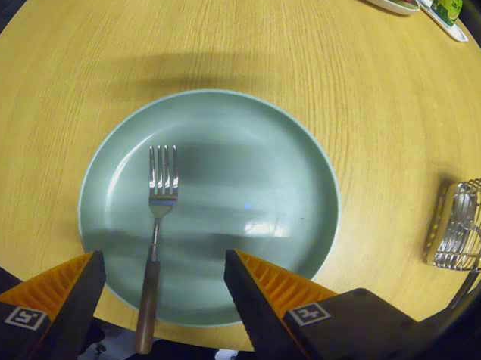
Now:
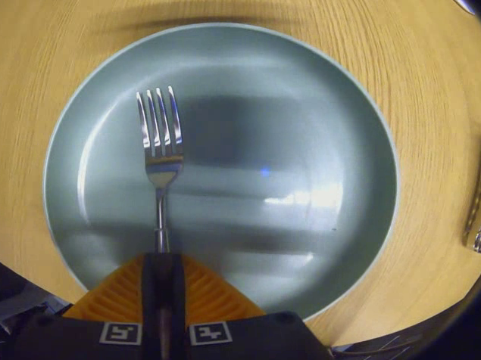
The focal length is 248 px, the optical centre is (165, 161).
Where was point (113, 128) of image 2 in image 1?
[131, 170]
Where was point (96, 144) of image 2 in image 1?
[118, 181]
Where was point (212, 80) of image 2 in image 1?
[207, 136]
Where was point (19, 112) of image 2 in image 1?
[46, 149]
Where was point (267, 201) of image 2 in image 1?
[246, 225]
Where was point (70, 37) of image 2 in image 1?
[93, 89]
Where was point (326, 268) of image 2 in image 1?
hidden
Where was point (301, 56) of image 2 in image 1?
[273, 118]
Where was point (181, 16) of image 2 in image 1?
[185, 80]
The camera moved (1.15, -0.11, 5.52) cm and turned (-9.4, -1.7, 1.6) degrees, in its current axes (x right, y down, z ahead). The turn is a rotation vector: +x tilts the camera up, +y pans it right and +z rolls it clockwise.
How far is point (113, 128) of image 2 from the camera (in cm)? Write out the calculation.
Same point in image 1: (131, 170)
Lens distortion: too large to triangulate
Estimated depth: about 16.3 cm
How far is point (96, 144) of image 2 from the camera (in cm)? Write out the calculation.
Same point in image 1: (118, 181)
Lens distortion: small
Without the rotation = (118, 181) rotated by (9.4, 1.7, -1.6) degrees = (126, 141)
Disparity in x = 126 - 96 = 30 px
Pixels from centre = 126 - 165 = -39 px
Depth = (focal length * move right - pixels from centre * move ahead) / disparity = (248 * 1.15 - (-39) * 5.52) / 30 = (285.2 - (-215.28)) / 30 = 500.48 / 30 = 16.7 cm
